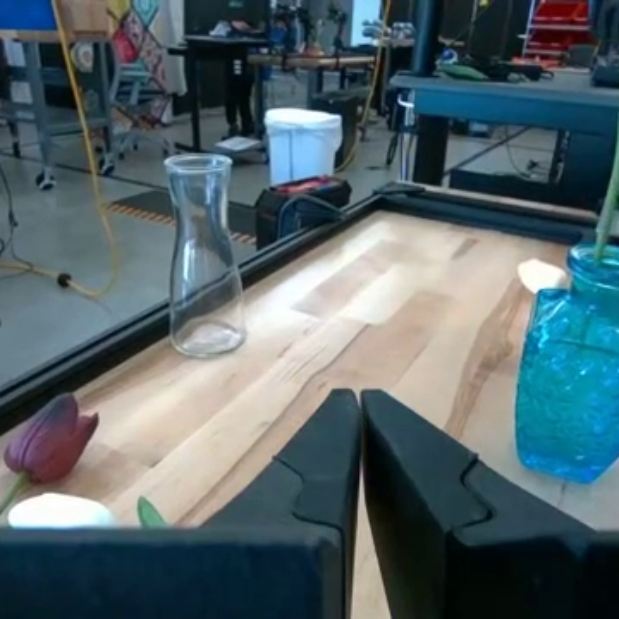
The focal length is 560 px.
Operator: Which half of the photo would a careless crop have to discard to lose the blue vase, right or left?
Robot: right
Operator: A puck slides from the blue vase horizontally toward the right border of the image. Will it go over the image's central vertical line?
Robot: no
